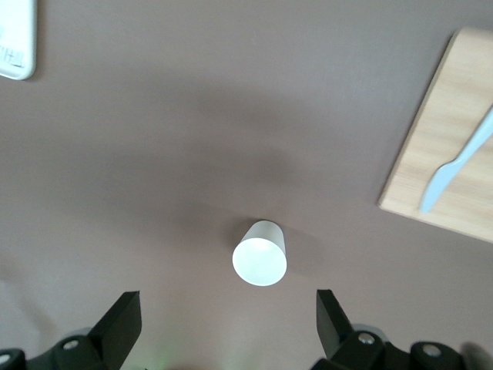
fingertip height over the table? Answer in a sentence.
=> The drop is 30.5 centimetres.
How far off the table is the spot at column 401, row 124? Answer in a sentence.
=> Its height is 0.0 centimetres.
